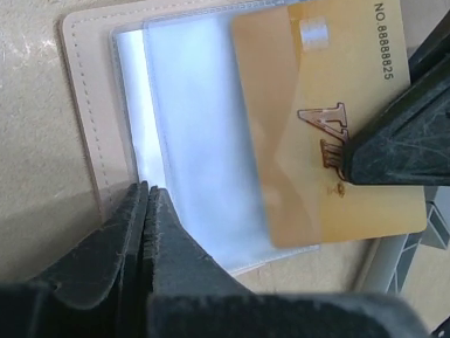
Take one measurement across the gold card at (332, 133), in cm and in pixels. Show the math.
True size ≈ 8.1 cm
Endpoints: (313, 0), (347, 239)
Apparent size = √((347 - 313)² + (239 - 0)²) = 241 px
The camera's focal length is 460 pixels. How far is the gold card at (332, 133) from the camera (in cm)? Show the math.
Depth = focal length · true size / apparent size = 460 · 8.1 / 241 = 15.5 cm
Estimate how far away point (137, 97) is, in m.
0.148
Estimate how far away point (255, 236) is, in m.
0.167
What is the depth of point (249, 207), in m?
0.164
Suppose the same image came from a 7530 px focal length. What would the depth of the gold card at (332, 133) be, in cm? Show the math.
Depth = focal length · true size / apparent size = 7530 · 8.1 / 241 = 253.1 cm
